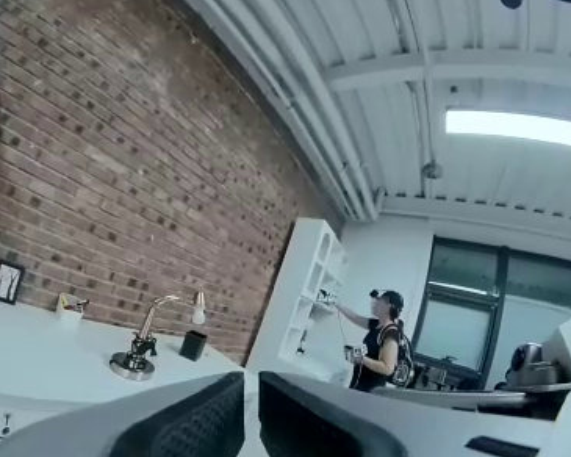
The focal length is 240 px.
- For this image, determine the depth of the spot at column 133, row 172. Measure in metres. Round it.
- 0.97 m
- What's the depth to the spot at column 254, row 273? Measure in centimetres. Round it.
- 178 cm
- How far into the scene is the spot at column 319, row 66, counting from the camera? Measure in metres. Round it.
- 1.74 m
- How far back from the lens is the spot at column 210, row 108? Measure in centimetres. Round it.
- 131 cm
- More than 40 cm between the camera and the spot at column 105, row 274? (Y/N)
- Y
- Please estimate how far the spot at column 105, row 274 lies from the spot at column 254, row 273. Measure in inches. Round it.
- 43 in
